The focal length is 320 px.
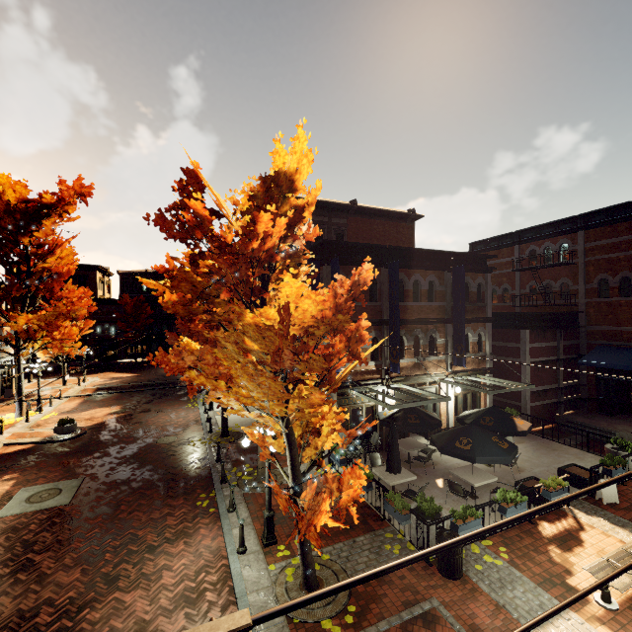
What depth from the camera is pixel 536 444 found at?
1564 centimetres

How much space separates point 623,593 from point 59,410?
3039cm

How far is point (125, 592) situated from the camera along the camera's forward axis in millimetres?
7648

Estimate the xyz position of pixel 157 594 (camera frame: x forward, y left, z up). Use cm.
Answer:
(759, 380, -670)

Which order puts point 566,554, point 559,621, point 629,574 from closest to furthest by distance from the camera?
point 559,621 → point 629,574 → point 566,554

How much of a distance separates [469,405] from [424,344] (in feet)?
16.1

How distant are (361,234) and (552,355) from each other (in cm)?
1402

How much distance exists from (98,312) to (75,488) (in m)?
44.8

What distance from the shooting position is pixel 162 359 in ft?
21.6

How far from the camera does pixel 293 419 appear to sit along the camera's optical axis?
7.28m

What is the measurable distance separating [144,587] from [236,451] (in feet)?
24.8

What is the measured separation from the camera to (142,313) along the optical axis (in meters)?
48.5

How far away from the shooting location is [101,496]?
38.9ft

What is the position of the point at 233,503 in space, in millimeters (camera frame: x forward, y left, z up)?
(10062, 2626, -5959)

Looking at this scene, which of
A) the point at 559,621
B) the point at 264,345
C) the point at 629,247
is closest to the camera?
the point at 264,345

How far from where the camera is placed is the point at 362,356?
7020 mm

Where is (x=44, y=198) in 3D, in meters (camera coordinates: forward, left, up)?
(20.00, 17.16, 7.41)

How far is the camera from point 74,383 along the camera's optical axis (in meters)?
32.2

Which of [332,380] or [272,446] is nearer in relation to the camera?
[332,380]

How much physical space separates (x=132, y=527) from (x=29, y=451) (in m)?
10.5

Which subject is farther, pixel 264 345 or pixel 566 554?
pixel 566 554

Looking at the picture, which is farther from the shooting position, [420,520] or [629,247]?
[629,247]

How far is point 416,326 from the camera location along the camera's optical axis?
1598cm
